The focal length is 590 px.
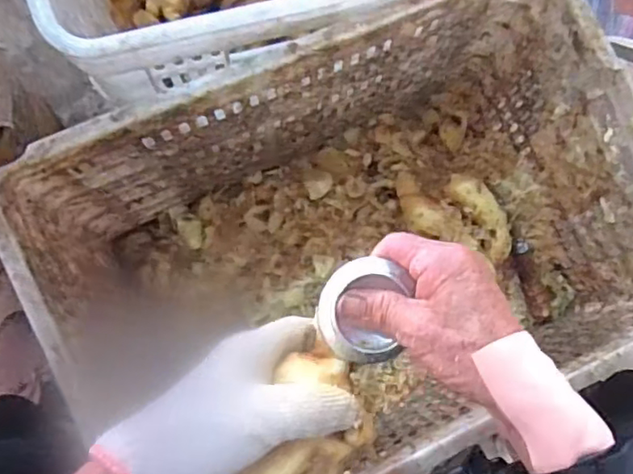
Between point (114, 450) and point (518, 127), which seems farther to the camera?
point (518, 127)

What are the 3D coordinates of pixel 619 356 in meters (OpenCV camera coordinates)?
(0.246, 0.097, 0.453)

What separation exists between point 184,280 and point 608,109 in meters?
0.491

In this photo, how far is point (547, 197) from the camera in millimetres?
666

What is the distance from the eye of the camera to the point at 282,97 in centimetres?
55.0

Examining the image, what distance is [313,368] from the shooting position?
0.341m

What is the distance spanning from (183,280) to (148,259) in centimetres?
4.8

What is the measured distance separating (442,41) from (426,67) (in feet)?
0.187

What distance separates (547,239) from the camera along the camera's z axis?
2.226ft

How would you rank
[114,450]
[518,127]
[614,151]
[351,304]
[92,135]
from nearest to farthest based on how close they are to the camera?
1. [114,450]
2. [351,304]
3. [92,135]
4. [614,151]
5. [518,127]

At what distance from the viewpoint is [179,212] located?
717mm

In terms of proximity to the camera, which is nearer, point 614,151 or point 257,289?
point 614,151

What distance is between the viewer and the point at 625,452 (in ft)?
0.883

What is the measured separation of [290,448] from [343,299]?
0.089 meters

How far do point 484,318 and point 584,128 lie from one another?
13.94 inches

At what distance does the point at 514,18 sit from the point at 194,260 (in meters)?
0.436

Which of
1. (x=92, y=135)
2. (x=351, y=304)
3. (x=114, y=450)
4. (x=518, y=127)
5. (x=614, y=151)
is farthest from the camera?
(x=518, y=127)

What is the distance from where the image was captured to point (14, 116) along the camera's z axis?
603mm

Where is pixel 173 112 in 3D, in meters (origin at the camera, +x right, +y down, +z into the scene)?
(-0.110, -0.097, 0.490)

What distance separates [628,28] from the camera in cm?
76.0

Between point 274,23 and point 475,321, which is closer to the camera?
point 475,321

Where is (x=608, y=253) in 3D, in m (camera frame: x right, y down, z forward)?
(0.310, 0.018, 0.600)

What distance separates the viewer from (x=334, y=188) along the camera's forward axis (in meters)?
0.710
